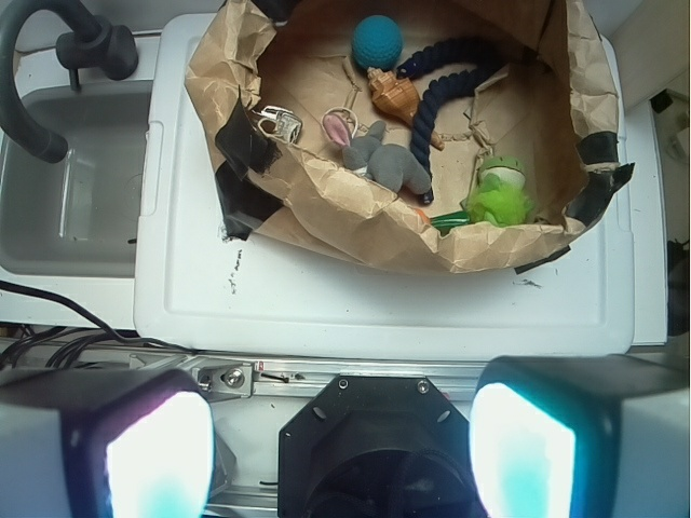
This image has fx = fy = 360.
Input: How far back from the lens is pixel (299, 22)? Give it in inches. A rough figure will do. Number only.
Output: 12
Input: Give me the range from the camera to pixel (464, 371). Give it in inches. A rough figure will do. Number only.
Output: 12
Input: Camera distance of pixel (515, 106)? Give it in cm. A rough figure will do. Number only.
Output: 30
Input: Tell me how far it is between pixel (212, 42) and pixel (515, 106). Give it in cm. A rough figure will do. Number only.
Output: 25
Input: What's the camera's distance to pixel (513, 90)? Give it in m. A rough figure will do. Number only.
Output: 0.30
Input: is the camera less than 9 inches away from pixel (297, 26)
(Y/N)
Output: N
